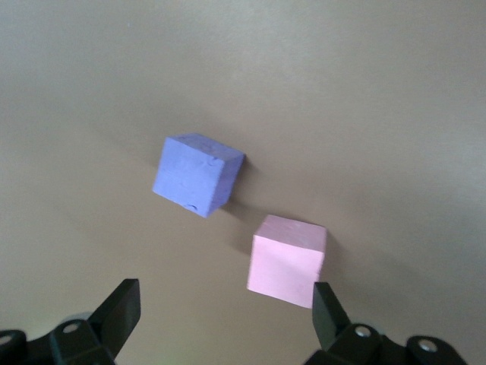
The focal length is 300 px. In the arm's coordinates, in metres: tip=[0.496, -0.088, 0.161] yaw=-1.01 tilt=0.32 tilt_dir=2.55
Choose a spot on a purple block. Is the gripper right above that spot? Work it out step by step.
Purple block: pixel (198, 167)
Going straight down, the gripper lands at: (280, 210)
Offset right in the picture ≈ -0.066 m
Offset up in the picture ≈ 0.055 m
Picture right, in the arm's axes = (cos(yaw), sin(yaw)) = (cos(-1.01), sin(-1.01)) = (0.532, -0.847)
Picture up, in the arm's axes = (-sin(yaw), cos(yaw)) = (0.847, 0.532)
Move = offset right · picture right + offset up · picture up = -0.066 · (0.532, -0.847) + 0.055 · (0.847, 0.532) = (0.011, 0.085) m
Target = tip + move = (0.496, -0.088) + (0.011, 0.085) = (0.507, -0.003) m
Distance to move = √(0.011² + 0.085²) = 0.086 m
Lined up (within 0.02 m)? 0.086 ≥ 0.02, so no
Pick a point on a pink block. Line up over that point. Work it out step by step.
Pink block: pixel (289, 247)
Going straight down, the gripper lands at: (280, 210)
Offset right in the picture ≈ 0.019 m
Offset up in the picture ≈ -0.015 m
Picture right, in the arm's axes = (cos(yaw), sin(yaw)) = (cos(-1.01), sin(-1.01)) = (0.532, -0.847)
Picture up, in the arm's axes = (-sin(yaw), cos(yaw)) = (0.847, 0.532)
Move = offset right · picture right + offset up · picture up = 0.019 · (0.532, -0.847) + (-0.015) · (0.847, 0.532) = (-0.003, -0.024) m
Target = tip + move = (0.496, -0.088) + (-0.003, -0.024) = (0.493, -0.112) m
Distance to move = √((-0.003)² + (-0.024)²) = 0.024 m
Lined up to begin with (within 0.02 m)? 0.024 ≥ 0.02, so no
